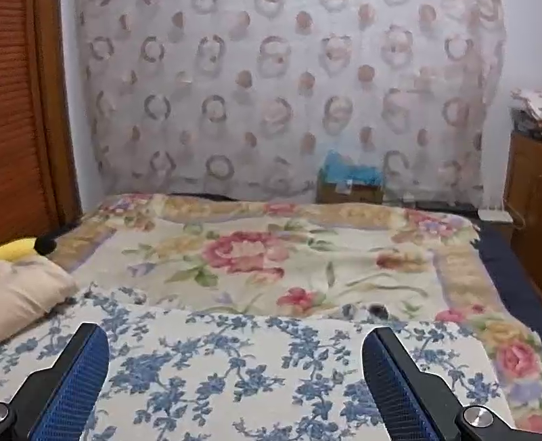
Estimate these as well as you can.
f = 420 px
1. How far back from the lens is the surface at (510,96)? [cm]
191.3 centimetres from the camera.
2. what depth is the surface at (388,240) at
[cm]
I'd estimate 131.7 centimetres.
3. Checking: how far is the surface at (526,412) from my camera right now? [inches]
That's 24.2 inches.
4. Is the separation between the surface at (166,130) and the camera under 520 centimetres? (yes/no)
Yes
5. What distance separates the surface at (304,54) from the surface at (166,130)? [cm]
85.7 centimetres
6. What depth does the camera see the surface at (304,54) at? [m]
Maybe 2.001 metres.
